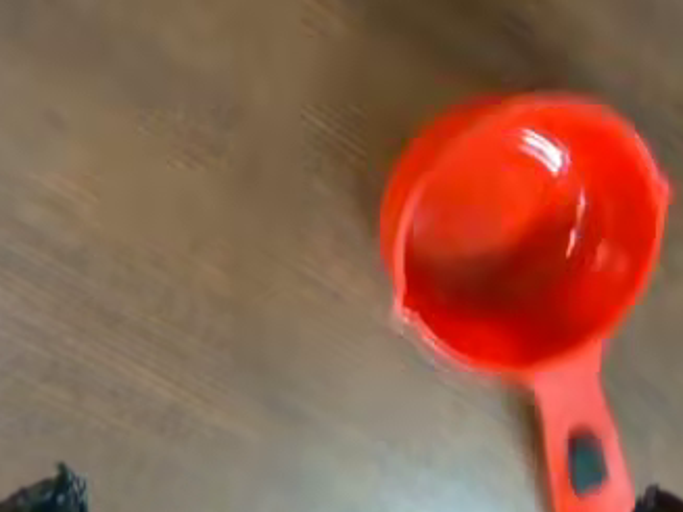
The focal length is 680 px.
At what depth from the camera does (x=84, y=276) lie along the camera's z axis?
0.507 ft

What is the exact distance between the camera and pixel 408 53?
156mm

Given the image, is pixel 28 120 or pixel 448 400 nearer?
pixel 28 120

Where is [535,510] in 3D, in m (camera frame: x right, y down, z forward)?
(0.053, 0.070, 0.182)

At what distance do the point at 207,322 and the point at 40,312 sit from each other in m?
0.037

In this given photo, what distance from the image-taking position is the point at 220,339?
0.161m

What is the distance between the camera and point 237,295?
160 millimetres

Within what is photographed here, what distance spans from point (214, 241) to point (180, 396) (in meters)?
0.038

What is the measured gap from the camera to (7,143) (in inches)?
5.81

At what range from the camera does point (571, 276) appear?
0.514 feet

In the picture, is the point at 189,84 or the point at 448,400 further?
the point at 448,400

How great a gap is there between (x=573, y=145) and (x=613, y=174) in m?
0.010

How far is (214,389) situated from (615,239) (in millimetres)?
99

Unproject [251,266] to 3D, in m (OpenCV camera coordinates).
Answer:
(-0.021, 0.003, 0.159)

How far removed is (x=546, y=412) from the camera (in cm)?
15.5

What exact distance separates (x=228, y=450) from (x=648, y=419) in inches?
4.46

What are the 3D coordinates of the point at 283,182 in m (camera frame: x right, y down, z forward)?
(-0.013, -0.017, 0.157)

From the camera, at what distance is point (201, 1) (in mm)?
148

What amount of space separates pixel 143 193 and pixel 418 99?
6.6 cm

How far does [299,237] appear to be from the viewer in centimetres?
16.0
